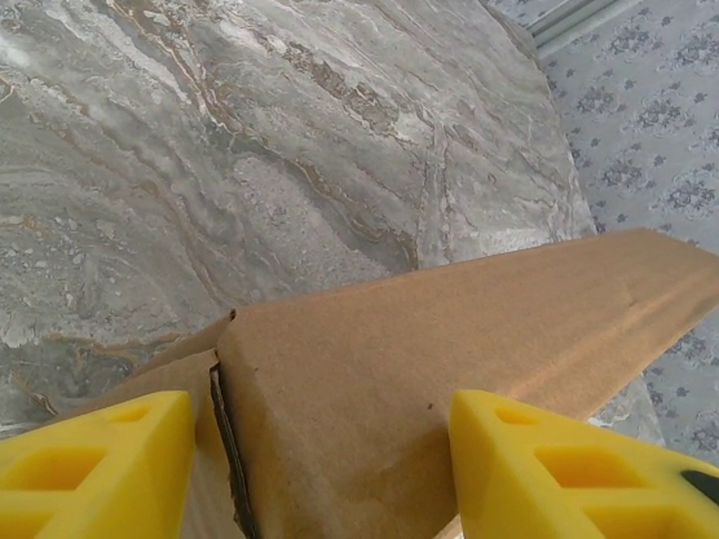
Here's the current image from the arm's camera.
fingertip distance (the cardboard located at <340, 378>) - 9 mm
